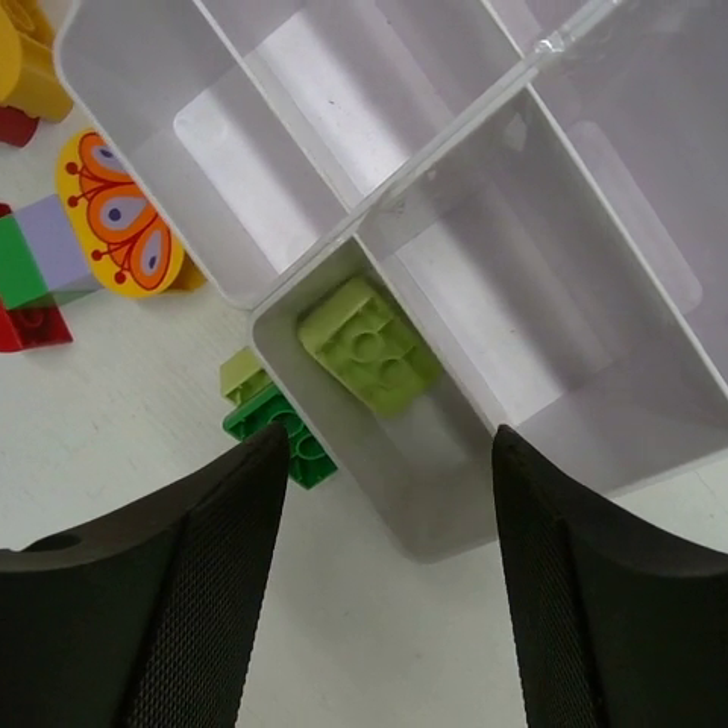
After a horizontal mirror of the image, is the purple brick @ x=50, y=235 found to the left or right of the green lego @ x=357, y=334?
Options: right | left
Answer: right
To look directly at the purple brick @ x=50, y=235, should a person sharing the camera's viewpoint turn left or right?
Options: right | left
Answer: left
